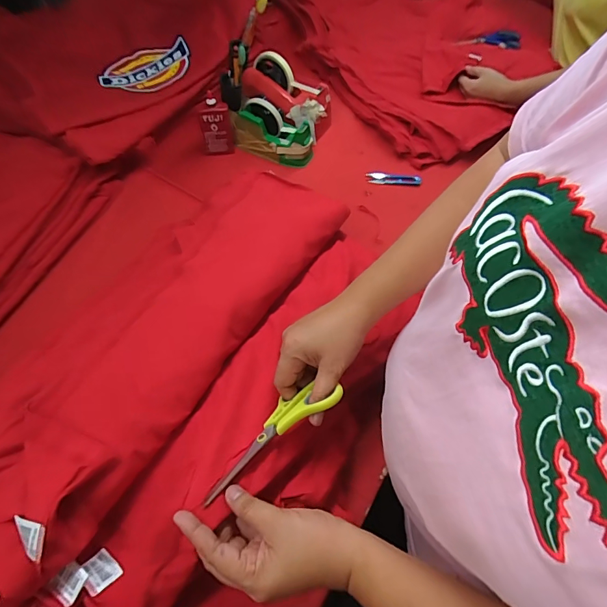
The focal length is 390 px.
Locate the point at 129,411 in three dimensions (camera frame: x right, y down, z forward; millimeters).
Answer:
(-184, 114, 411)

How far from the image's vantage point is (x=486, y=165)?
0.409m

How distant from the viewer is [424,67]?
0.879m

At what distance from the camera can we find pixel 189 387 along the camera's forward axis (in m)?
0.447

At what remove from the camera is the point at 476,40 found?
3.129 ft

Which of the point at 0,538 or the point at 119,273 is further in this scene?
the point at 119,273

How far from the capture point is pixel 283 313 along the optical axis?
54.2 centimetres

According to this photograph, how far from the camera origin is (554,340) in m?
0.204

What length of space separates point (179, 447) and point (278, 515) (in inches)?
5.73

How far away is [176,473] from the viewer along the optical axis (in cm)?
40.9

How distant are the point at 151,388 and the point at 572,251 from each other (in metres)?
0.398

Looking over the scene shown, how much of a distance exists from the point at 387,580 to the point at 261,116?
717 millimetres

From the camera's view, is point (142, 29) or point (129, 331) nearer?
point (129, 331)

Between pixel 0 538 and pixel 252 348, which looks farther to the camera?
pixel 252 348

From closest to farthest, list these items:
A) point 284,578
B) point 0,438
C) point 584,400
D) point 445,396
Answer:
point 584,400 → point 445,396 → point 284,578 → point 0,438

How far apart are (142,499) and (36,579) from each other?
104mm

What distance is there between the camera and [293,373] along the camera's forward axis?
42.7 cm

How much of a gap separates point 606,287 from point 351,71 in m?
0.862

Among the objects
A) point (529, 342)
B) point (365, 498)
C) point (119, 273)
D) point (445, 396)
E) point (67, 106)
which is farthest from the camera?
point (67, 106)

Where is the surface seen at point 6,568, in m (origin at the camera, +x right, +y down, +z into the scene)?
(-0.257, 0.229, 0.336)

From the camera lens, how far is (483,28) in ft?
3.203

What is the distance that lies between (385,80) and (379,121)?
0.396 ft

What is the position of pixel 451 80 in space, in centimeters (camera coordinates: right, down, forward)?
(32.7, -49.3, 85.9)
